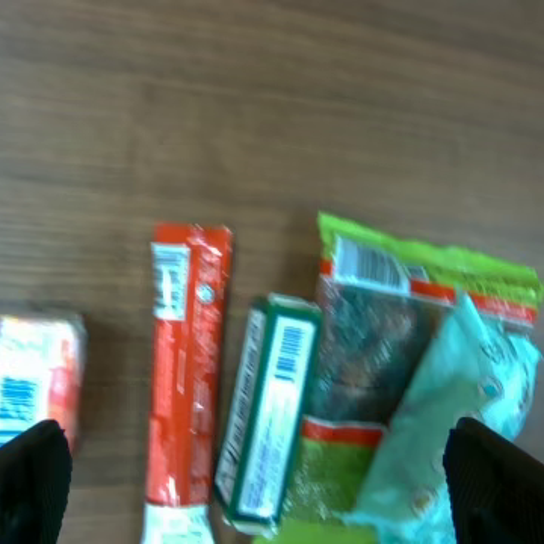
Is the gripper currently to the right of the orange-and-white packet located at (191, 248), so that it must move left? Write 1 for yes and 0 for no. -> 1
What's the z-distance of the orange-and-white packet located at (191, 248) from the camera (mm)? -> roughly 220mm
